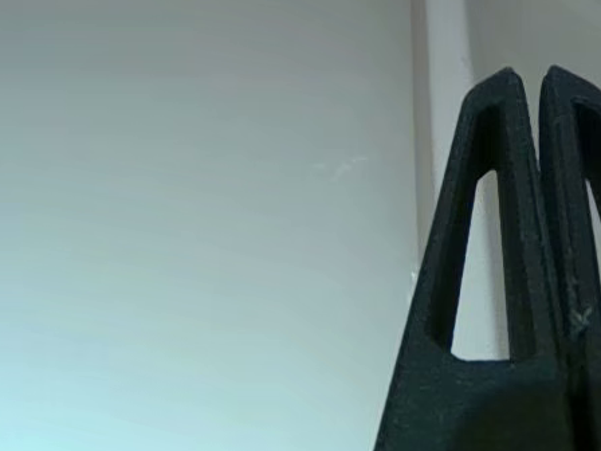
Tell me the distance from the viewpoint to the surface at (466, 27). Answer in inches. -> About 11.9in.
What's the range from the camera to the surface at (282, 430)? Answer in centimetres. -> About 28.5cm.
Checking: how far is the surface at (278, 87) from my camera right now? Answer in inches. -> About 14.9in.
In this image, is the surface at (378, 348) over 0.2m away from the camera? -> Yes.
